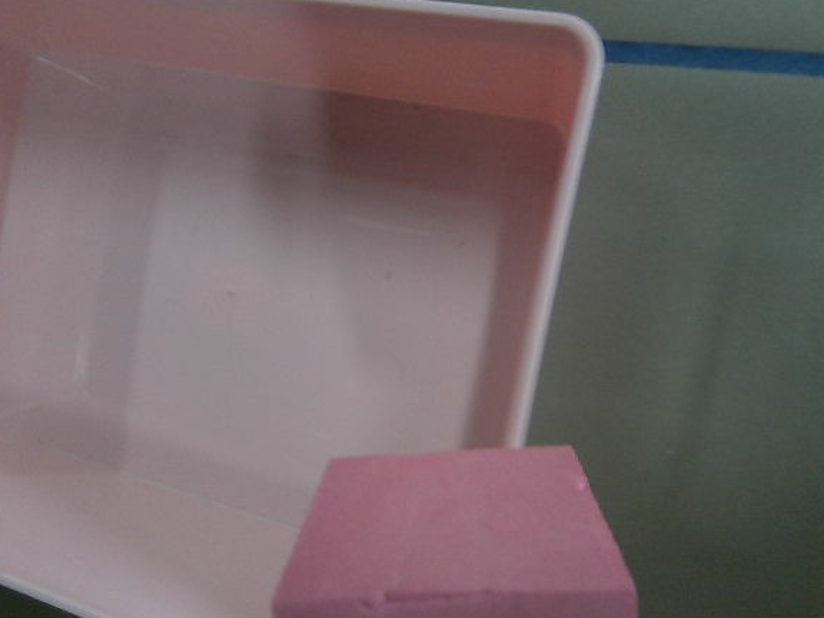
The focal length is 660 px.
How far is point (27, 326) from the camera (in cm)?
37.2
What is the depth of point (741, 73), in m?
0.28
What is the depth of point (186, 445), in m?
0.35
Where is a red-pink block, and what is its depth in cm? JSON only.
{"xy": [469, 541], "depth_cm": 12.7}
